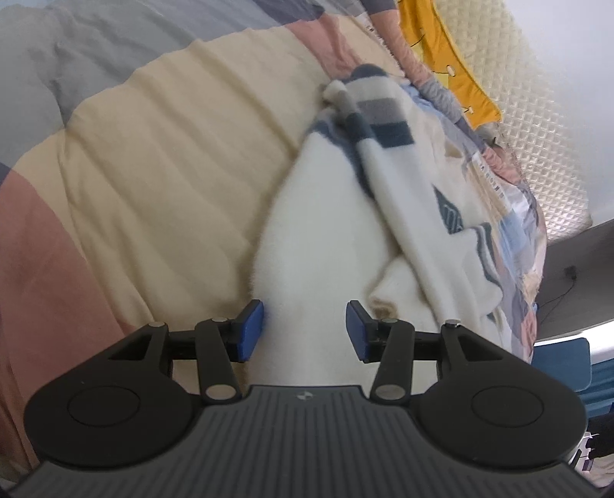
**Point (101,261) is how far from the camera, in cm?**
I'd estimate 12.9 cm.

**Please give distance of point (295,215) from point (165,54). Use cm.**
Somewhere around 19.1 cm.

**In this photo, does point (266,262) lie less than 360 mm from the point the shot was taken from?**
yes

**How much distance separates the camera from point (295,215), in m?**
It's about 0.216 m away.

